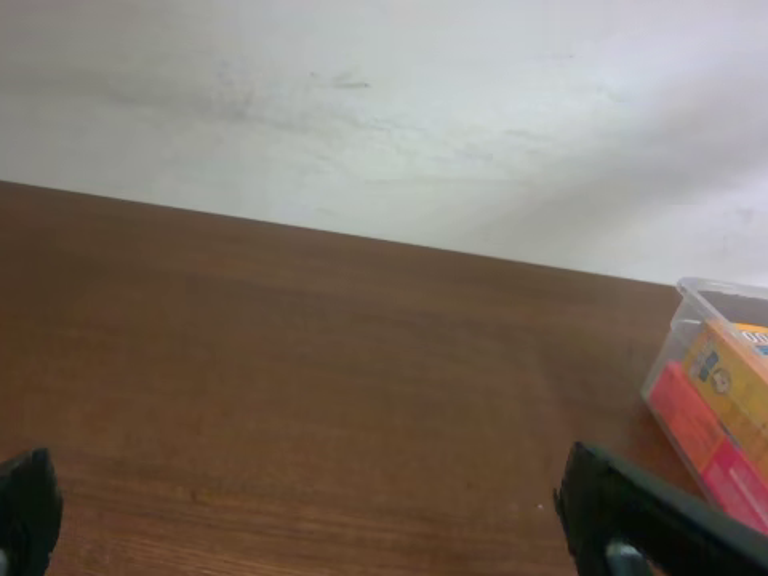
left or right of the jaws: the container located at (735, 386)

right

Along the viewing direction, how far away is the container?

12.8 in

